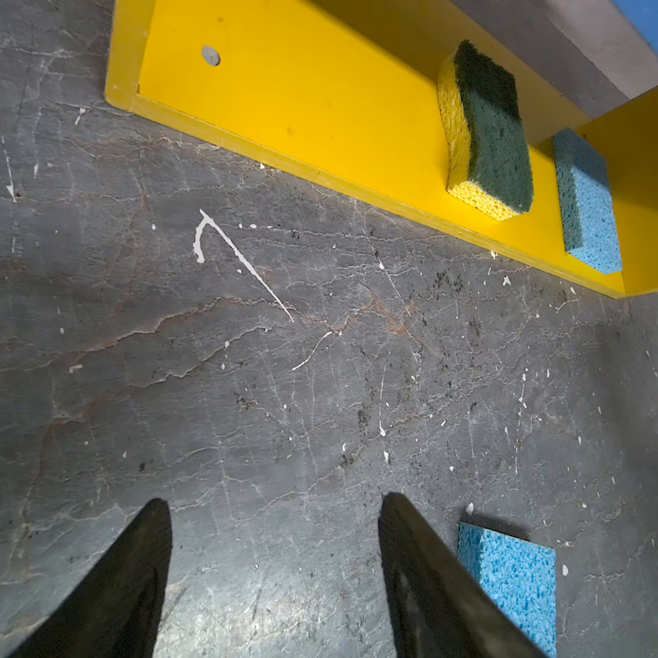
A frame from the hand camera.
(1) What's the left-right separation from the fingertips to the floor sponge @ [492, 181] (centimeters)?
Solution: 14.8 cm right
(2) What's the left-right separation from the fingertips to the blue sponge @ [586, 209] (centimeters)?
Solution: 28.6 cm right
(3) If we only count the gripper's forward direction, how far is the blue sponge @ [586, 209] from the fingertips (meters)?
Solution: Around 0.281 m
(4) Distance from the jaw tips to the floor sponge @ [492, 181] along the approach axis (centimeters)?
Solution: Around 20.2 cm
